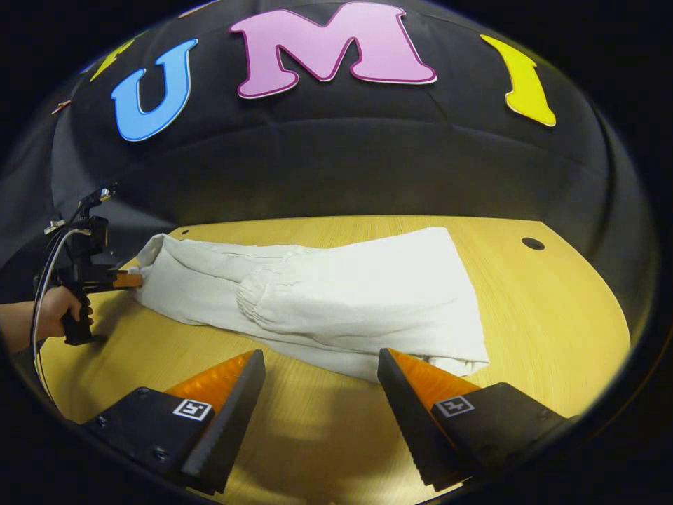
I'd like the distance from the camera to the trousers seen at [348, 294].
21.9 centimeters
From this vantage point, how far off is pixel [490, 174]?
36.9 centimeters
How far into the scene is pixel [298, 351], counting from the camera?
20.4 centimeters
